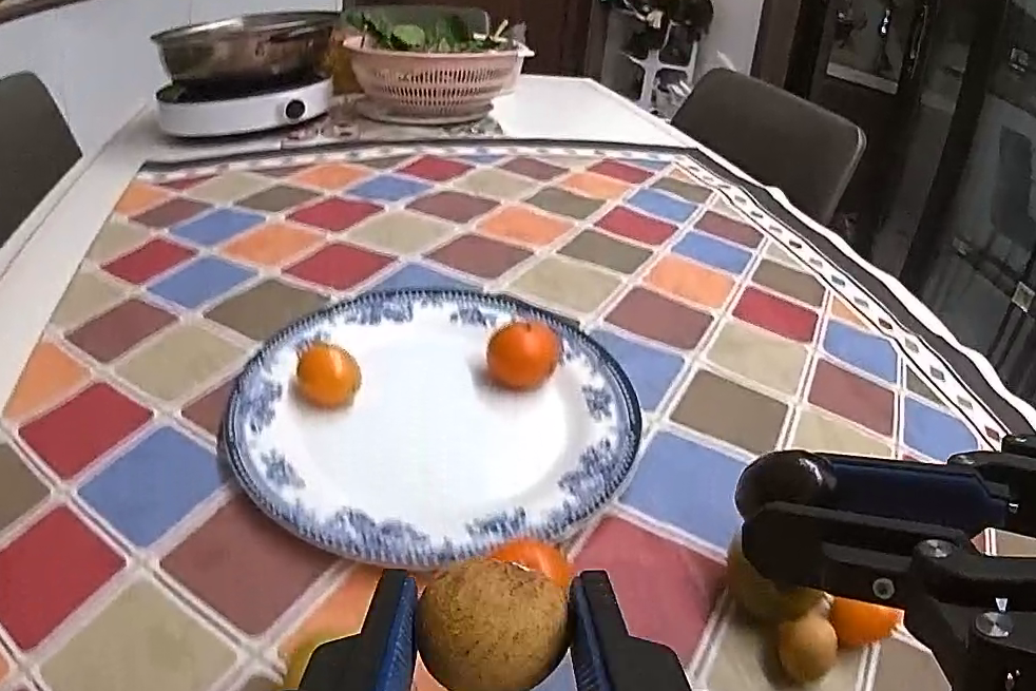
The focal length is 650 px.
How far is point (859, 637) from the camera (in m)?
0.241
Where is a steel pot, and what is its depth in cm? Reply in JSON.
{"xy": [263, 48], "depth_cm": 65.3}
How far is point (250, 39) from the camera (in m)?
0.642
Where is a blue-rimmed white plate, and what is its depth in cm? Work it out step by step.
Location: (438, 462)
Opposite edges: (225, 429), (640, 429)
Apparent size = 640 − 225 = 415 px
Actual size ≈ 21.4 cm
Depth = focal length × actual size / apparent size = 650 × 21.4 / 415 = 33.5 cm
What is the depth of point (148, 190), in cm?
59.5
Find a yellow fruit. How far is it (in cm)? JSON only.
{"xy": [807, 642], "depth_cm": 22.9}
